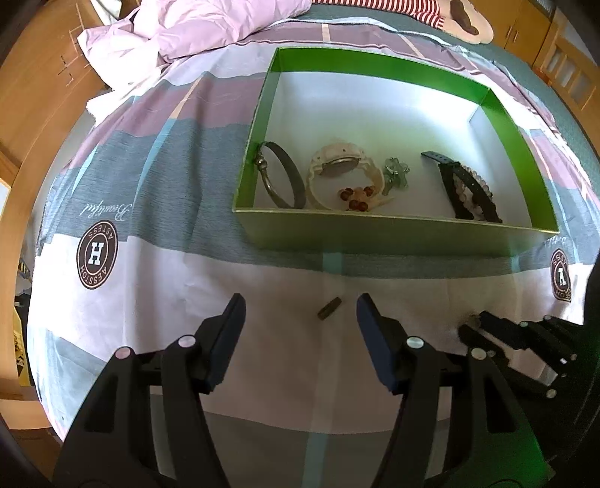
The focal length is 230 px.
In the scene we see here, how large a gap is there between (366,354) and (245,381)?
96 millimetres

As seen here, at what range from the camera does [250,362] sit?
6.17 inches

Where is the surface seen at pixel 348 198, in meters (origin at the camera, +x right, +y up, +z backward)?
(0.039, 0.032, -0.178)

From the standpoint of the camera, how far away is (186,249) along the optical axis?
0.616ft

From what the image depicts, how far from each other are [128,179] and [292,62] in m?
0.24

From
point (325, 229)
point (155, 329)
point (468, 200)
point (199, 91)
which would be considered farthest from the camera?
point (199, 91)

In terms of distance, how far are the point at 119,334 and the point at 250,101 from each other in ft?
1.02

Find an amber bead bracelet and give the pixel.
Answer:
[354, 196]

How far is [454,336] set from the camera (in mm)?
155

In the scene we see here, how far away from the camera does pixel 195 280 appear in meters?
0.18

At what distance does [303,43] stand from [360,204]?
1.279 feet

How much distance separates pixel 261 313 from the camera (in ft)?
0.56

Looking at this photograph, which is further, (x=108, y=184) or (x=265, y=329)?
(x=108, y=184)

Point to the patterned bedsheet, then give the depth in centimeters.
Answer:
(158,285), 17.6 centimeters

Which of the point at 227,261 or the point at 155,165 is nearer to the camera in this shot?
the point at 227,261

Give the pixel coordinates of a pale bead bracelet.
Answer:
[462,190]

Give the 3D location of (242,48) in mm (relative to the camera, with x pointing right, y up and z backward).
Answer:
(-112, 369, -326)

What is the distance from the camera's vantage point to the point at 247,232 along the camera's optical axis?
6.02 inches

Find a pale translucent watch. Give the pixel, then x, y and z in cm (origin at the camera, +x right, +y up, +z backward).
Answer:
(338, 168), at (3.3, 6.1, -19.4)

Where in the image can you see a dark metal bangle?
(281, 176)

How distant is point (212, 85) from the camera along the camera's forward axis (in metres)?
0.27

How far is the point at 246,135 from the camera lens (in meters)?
0.23

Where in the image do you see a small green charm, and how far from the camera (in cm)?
(396, 170), 19.4 cm
